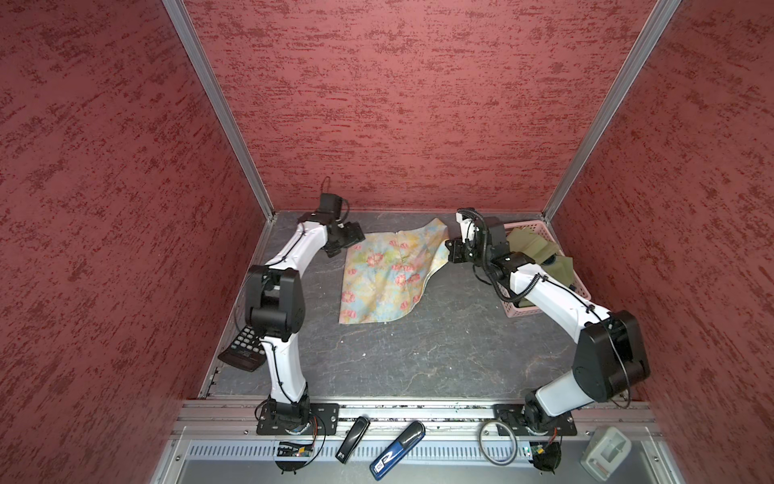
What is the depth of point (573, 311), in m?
0.493
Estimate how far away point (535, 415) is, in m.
0.658
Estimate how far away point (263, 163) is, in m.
1.091
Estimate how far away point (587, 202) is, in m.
1.041
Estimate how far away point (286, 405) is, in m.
0.637
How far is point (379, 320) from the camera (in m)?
0.923
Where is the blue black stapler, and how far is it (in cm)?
(412, 436), 68.1 cm
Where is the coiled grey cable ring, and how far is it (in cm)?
(493, 420), 75.9 cm
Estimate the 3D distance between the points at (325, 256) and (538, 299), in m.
0.757
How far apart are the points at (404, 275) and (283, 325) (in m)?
0.543
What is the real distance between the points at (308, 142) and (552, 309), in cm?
89.8
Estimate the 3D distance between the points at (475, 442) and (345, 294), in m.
0.549
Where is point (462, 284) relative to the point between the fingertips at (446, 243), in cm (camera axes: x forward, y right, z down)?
13.6, 7.8, 14.7
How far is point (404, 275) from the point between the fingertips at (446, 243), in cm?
22.1
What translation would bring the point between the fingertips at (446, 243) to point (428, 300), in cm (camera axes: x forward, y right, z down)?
10.1, -4.4, 19.4
